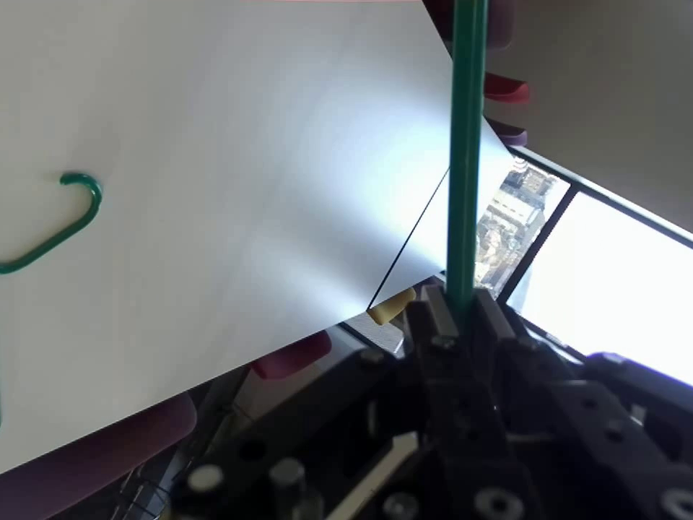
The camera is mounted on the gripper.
**Question:** Between point (x=689, y=57) and point (x=367, y=357), which is at greater depth?
**Answer:** point (x=689, y=57)

**Question:** Between point (x=564, y=100) and point (x=22, y=243), which is at greater depth?
**Answer:** point (x=564, y=100)

**Question:** Between point (x=427, y=40) and point (x=622, y=299), which is at greater depth?
**Answer:** point (x=622, y=299)

**Question:** what's the real distance point (x=622, y=299) to point (x=22, y=243)
Use centimeters. A rough figure will do.
**Answer:** 350 cm

**Question:** how far apart point (x=564, y=100) and point (x=98, y=289)
Use centimeters. A rough figure will do.
**Answer:** 329 cm

**Question:** I want to know how far point (x=98, y=289) is from the camera. Use centimeters. A rough figure will do.
**Answer:** 53 cm

